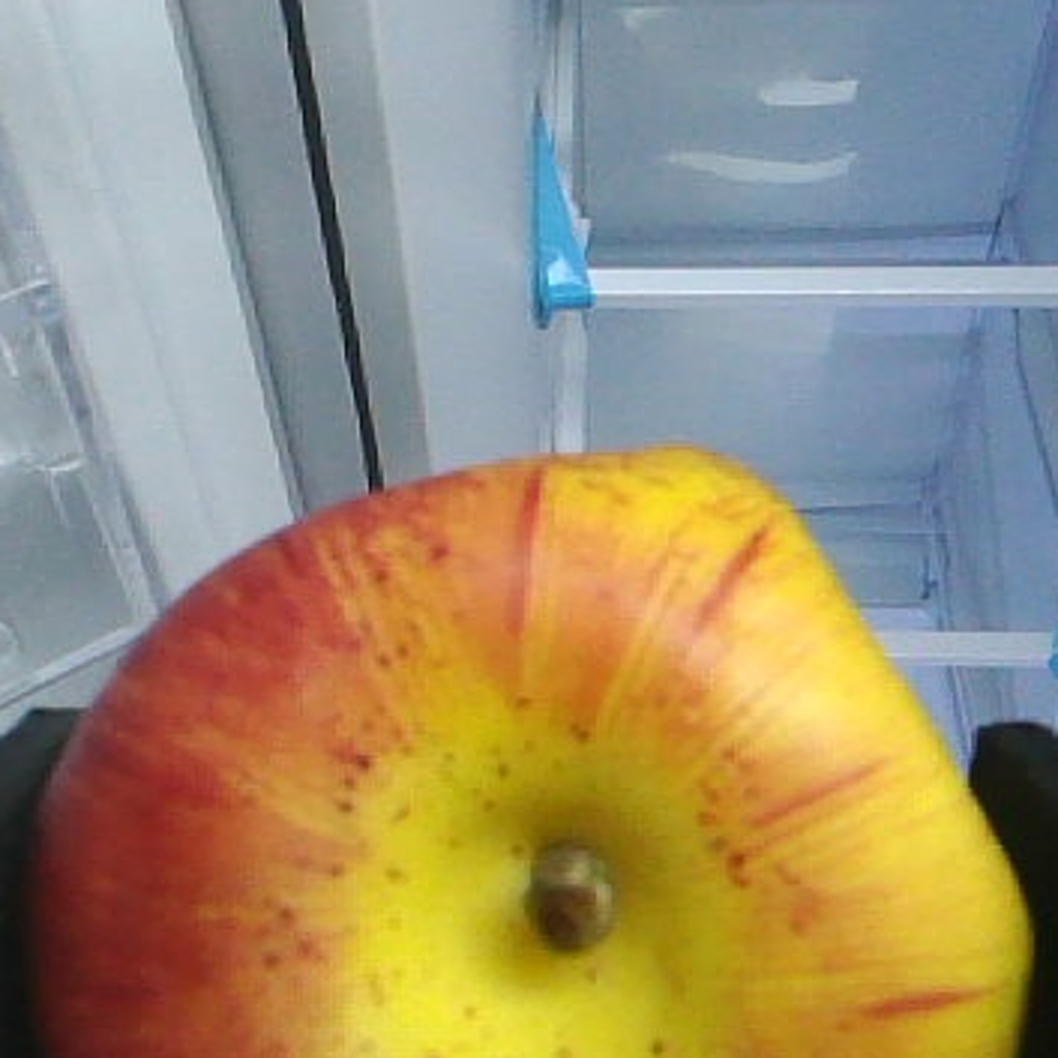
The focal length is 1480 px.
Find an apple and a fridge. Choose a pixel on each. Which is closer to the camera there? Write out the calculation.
Apple: pixel (531, 831), depth ≈ 9.4 cm
Fridge: pixel (792, 79), depth ≈ 90.7 cm
Compare the depths: 9.4 < 90.7
Closer to the camera: apple
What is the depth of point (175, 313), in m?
0.325
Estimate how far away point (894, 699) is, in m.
0.096
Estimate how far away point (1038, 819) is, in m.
0.100
